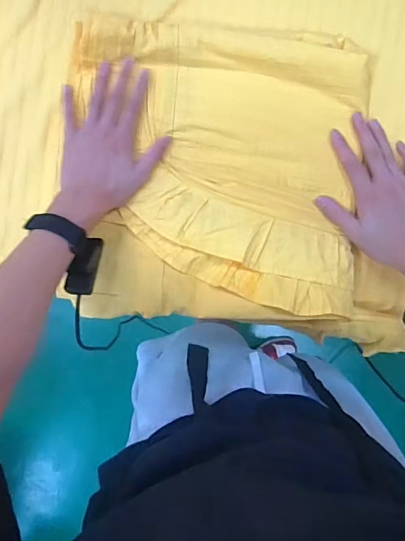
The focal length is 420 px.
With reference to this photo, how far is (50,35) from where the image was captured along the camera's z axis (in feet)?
1.655

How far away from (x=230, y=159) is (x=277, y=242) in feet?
0.390

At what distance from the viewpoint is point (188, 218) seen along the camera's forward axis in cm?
51.5

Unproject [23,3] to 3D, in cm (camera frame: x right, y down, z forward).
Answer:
(-22.6, -33.8, 49.4)

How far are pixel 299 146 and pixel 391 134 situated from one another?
0.392 feet

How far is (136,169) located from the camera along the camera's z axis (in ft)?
1.644

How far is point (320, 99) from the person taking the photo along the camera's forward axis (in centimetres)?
51.0

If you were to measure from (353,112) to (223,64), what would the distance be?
173 millimetres

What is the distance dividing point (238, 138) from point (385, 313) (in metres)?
0.290

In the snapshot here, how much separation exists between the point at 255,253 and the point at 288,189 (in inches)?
3.74

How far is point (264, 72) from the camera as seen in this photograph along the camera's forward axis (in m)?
0.493

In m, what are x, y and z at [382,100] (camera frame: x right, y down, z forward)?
(0.227, -0.216, 0.526)

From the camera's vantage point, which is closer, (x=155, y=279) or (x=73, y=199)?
(x=73, y=199)

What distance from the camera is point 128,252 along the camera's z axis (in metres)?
0.520

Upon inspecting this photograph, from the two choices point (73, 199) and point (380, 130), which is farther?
point (380, 130)

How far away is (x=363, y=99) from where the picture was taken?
1.679ft

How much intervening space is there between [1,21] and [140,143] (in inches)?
9.24

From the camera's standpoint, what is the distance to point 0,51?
502 mm

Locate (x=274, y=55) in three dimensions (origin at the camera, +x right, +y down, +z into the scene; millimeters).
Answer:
(85, -255, 482)

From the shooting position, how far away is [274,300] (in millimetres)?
501
